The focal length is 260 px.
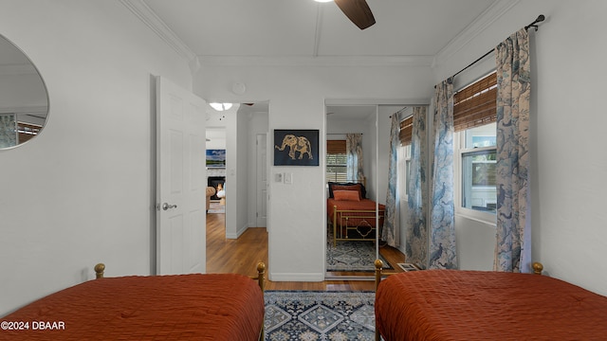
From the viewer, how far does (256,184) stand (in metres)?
5.63

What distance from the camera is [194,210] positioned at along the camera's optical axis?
2730 millimetres

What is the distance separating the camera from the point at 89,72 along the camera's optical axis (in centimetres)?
164

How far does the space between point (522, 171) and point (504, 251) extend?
1.88 feet

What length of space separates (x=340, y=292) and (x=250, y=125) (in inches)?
158

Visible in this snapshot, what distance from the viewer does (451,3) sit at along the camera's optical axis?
2.04 m

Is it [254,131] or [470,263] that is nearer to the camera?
[470,263]

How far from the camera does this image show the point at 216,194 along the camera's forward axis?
30.0ft

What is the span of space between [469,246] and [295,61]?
2.64 meters

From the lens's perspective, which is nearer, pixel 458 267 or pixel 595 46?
pixel 595 46

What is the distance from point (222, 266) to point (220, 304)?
2439 mm

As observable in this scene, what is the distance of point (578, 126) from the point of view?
1474mm

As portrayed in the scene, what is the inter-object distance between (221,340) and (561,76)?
230cm

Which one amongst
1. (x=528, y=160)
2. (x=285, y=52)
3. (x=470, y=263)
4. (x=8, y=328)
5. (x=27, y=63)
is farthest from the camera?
(x=285, y=52)

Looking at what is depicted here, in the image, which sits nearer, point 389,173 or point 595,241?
point 595,241

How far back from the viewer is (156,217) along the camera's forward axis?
2.27 m

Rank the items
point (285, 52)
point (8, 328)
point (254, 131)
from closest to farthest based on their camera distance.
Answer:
point (8, 328) < point (285, 52) < point (254, 131)

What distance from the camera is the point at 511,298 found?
1233mm

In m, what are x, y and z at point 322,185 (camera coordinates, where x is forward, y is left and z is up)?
(3.00, -0.23, -0.17)

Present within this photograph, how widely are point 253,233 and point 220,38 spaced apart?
3603mm

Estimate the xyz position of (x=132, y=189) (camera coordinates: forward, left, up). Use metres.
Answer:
(2.02, 1.34, -0.15)

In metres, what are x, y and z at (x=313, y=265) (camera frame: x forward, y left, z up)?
(3.01, -0.12, -1.11)

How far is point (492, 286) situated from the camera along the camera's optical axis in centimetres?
137
